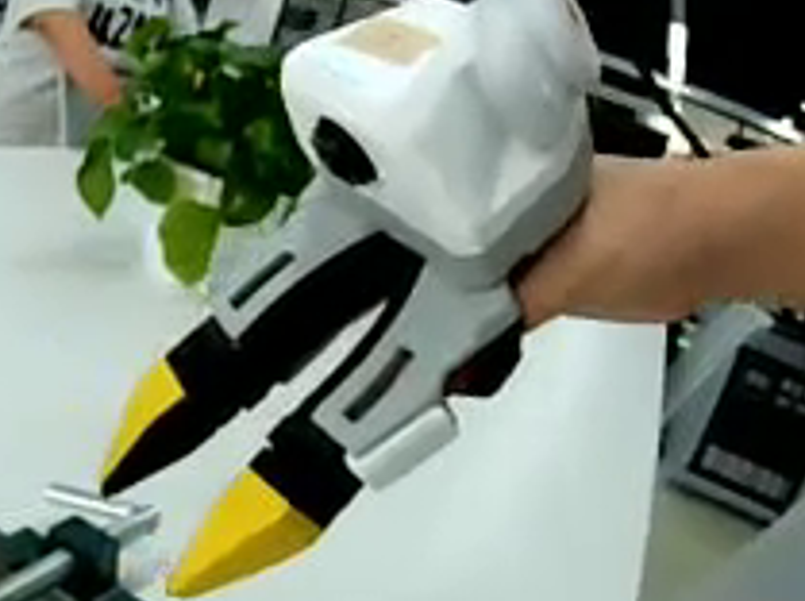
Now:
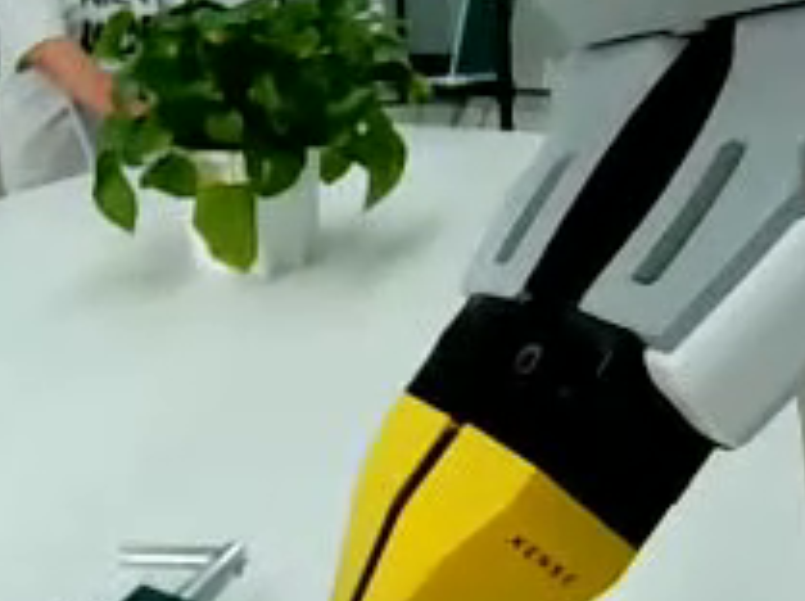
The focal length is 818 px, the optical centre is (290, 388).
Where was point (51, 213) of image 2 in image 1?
[30, 177]
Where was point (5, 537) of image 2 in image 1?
out of view
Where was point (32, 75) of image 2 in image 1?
[33, 37]
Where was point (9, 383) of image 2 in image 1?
out of view
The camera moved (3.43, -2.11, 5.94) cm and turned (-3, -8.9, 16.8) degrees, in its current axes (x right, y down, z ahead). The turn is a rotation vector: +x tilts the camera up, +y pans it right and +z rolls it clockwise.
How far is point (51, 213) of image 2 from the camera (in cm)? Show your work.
In image 1: (30, 177)
Lens distortion: too large to triangulate
Depth by eye ≈ 119.1 cm
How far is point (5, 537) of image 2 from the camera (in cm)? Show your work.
In image 1: out of view, so can't triangulate
Depth by eye ≈ 41.3 cm
